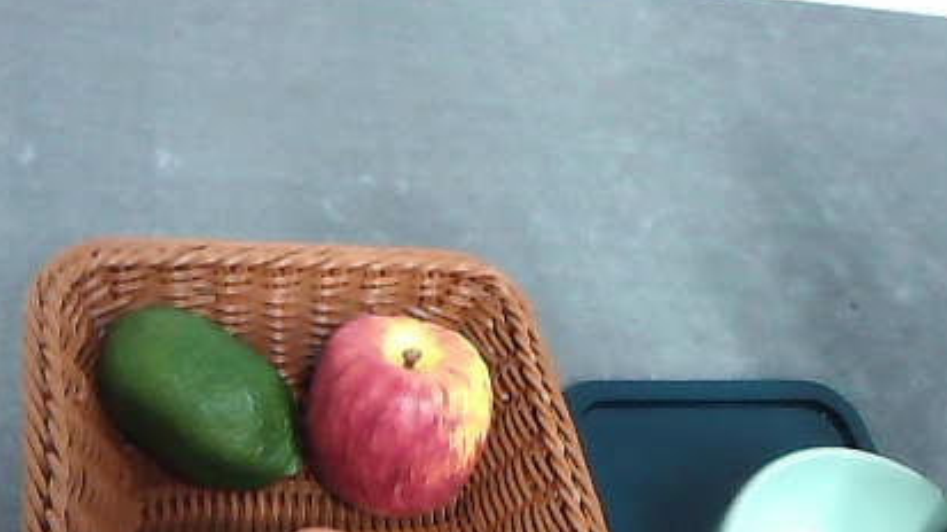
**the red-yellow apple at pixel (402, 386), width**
about 2.6 in

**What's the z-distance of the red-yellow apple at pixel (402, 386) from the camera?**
about 14.5 in

